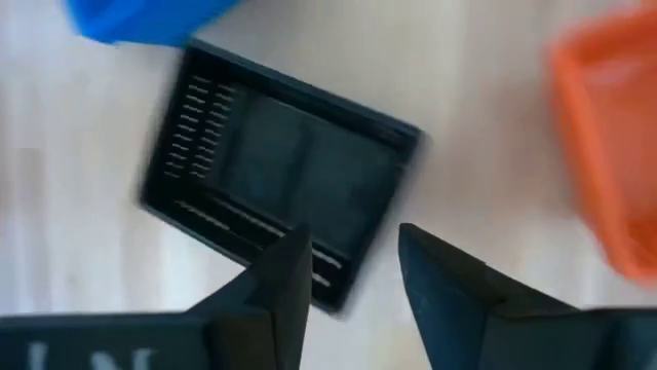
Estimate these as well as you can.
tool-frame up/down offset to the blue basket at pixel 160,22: up 8 centimeters
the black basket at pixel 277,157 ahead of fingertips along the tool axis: 15 centimeters
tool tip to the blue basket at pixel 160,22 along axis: 15 centimeters
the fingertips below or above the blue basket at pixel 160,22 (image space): below
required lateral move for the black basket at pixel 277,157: left
